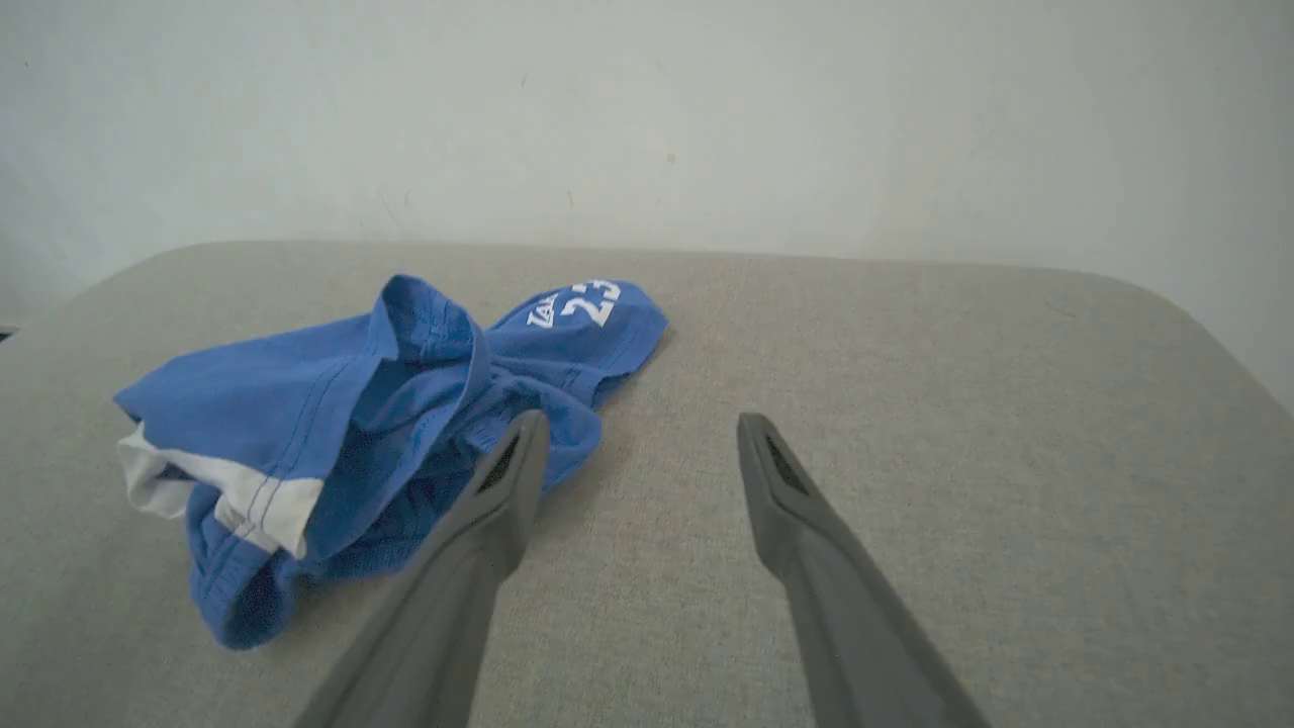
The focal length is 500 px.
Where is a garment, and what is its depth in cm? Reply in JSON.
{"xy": [316, 431], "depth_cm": 19.1}
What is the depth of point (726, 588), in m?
0.205
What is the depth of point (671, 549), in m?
0.219
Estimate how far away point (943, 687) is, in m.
0.054
